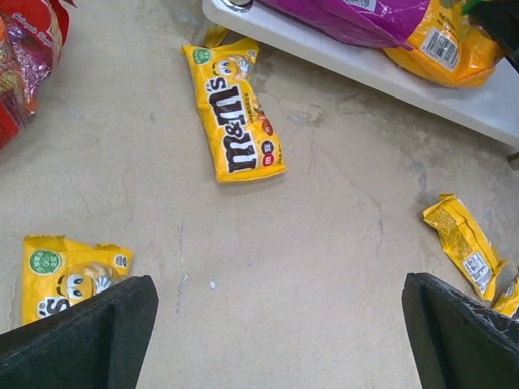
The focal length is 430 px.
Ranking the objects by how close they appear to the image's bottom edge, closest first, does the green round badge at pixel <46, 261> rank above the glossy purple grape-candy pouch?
yes
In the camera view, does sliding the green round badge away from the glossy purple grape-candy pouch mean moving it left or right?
left
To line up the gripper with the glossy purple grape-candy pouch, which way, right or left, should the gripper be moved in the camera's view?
right
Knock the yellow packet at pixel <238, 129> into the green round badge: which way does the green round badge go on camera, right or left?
left
